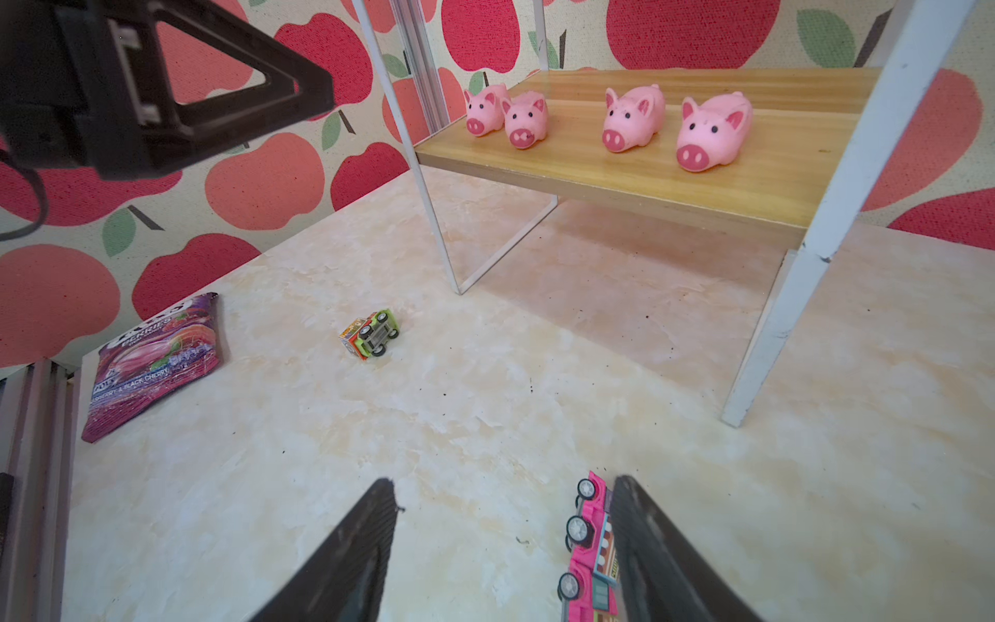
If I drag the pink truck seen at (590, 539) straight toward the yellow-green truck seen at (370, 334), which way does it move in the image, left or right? left
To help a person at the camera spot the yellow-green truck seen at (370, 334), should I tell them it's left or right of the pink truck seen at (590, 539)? left
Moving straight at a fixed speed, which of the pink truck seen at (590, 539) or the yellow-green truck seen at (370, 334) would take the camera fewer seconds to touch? the pink truck
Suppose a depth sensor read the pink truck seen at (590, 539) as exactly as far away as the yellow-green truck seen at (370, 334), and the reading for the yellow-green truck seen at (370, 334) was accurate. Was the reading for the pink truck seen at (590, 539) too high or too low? too high
